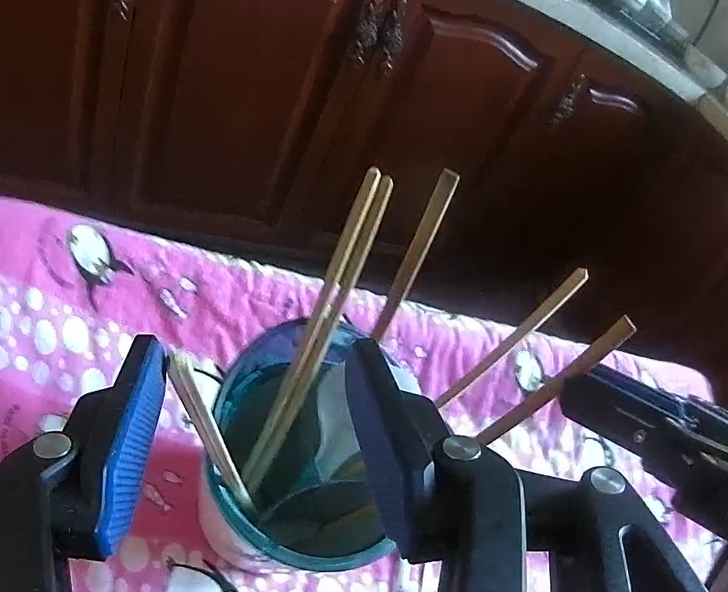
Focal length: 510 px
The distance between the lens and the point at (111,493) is 0.07 meters.
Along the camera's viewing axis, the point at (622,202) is 1.19 meters out.
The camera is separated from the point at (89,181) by 0.89 meters.
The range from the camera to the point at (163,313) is 0.35 meters.
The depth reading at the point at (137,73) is 0.73 meters.
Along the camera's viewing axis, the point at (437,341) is 0.42 meters out.
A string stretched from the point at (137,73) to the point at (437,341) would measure 0.67 meters.
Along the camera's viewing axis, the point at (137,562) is 0.26 meters out.
